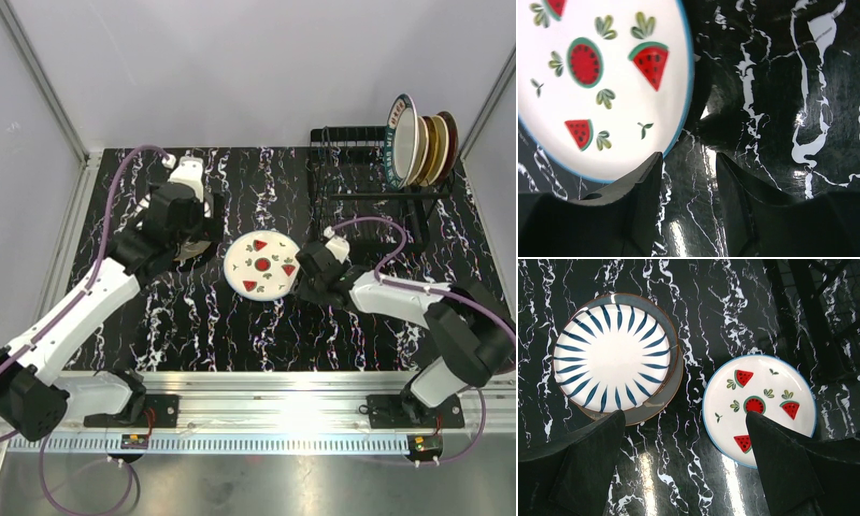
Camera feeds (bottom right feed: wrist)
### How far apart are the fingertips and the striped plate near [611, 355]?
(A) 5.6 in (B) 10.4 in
(B)

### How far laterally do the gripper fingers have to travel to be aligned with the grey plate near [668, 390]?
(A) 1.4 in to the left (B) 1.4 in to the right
(A)

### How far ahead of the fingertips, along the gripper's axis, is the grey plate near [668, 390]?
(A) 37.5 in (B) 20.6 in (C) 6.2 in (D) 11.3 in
(C)

